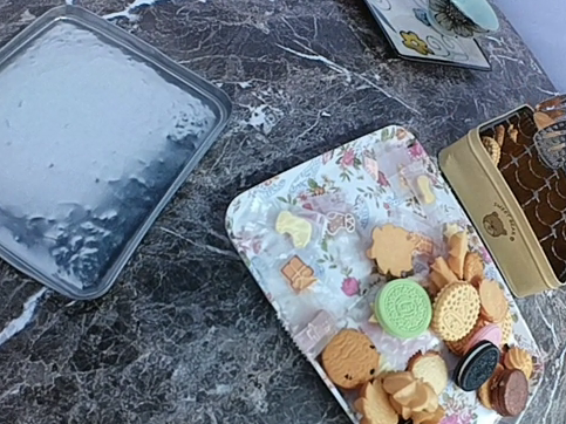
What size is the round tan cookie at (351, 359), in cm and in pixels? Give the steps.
Actual size ≈ 3.7 cm
Edge pixels: (332, 340), (370, 378)
Size in pixels = √((370 − 332)² + (378 − 340)²) = 54 px
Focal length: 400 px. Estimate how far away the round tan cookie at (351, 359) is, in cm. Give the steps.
Distance = focal length × actual size ÷ size in pixels = 400 × 3.7 ÷ 54 = 27.4 cm
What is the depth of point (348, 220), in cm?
30.6
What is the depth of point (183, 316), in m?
0.237
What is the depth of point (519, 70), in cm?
59.5
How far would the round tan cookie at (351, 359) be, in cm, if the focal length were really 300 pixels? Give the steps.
Distance = focal length × actual size ÷ size in pixels = 300 × 3.7 ÷ 54 = 20.6 cm
